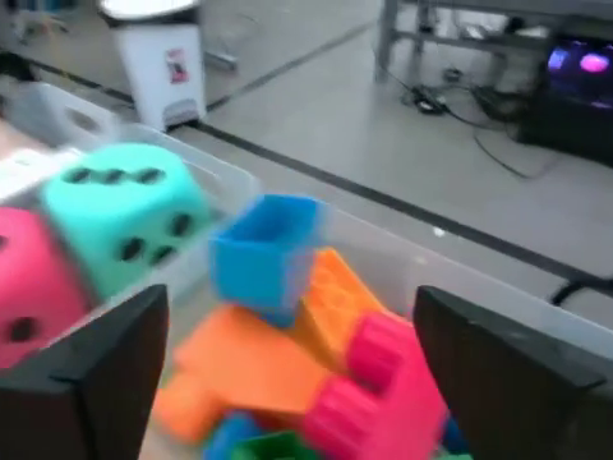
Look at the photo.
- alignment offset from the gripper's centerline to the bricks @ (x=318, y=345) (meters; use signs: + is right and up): (0.02, -0.05)
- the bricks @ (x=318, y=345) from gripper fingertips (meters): 0.07
